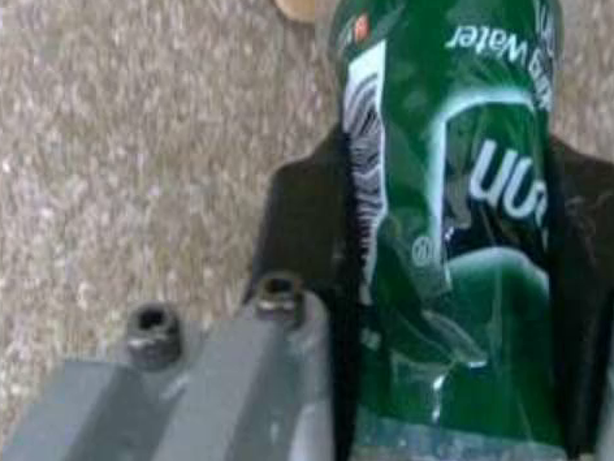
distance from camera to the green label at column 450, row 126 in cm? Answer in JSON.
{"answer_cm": 10.3}

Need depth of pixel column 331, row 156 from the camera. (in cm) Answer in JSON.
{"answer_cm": 11.4}

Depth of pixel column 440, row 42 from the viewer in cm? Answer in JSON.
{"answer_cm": 10.6}

